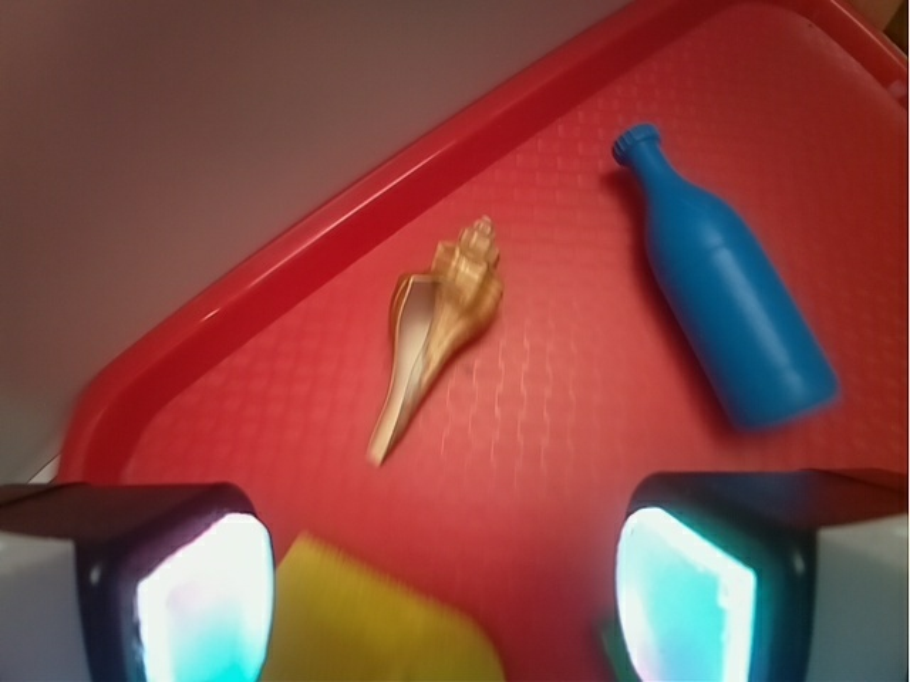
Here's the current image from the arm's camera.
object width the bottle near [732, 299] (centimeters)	3
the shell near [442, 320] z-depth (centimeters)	15
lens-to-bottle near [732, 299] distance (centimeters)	14
